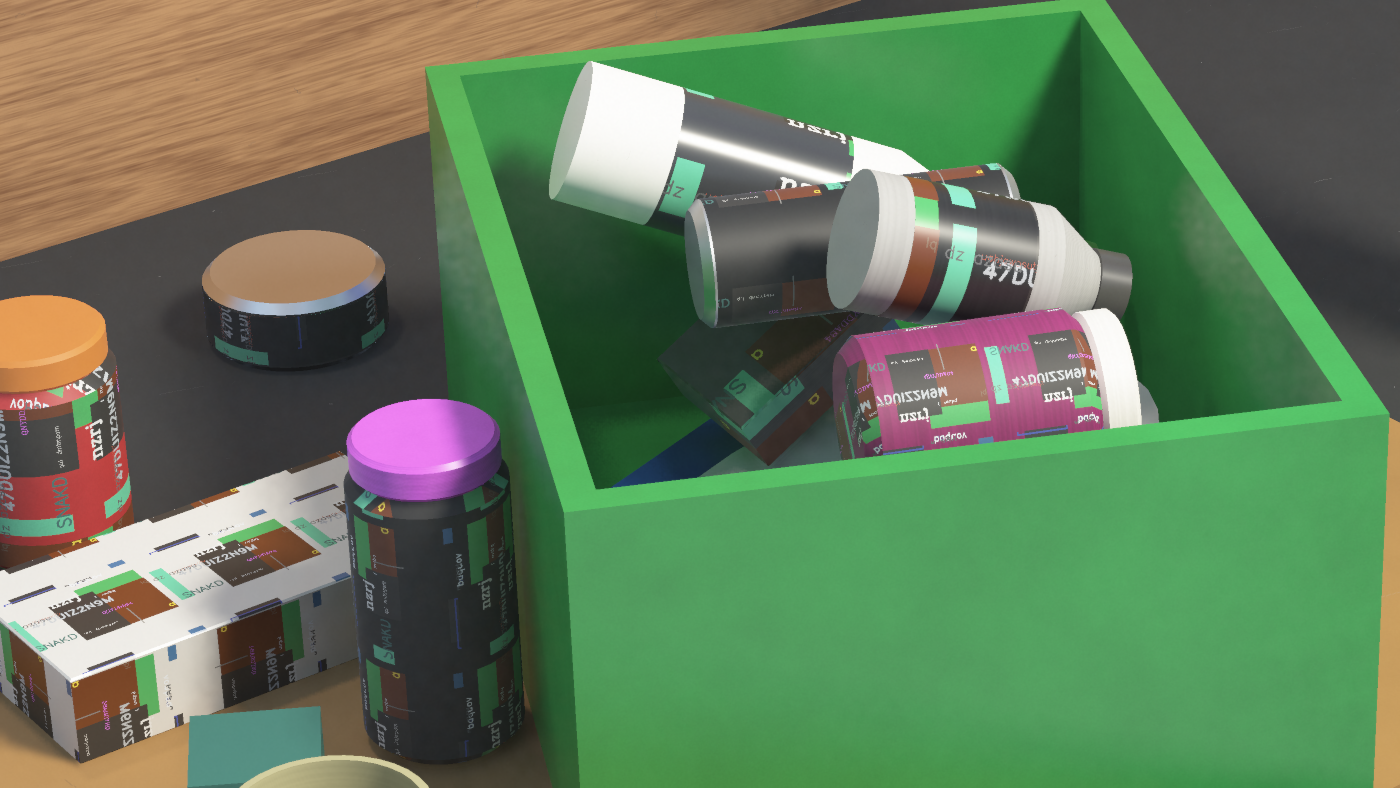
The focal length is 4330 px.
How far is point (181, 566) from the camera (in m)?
1.753
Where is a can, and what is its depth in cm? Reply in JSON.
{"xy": [295, 300], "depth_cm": 197.7}
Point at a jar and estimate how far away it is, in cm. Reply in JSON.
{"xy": [434, 581], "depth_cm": 164.2}
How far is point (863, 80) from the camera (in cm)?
188.8
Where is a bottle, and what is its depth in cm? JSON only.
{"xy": [961, 255], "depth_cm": 168.4}
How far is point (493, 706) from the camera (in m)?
1.677
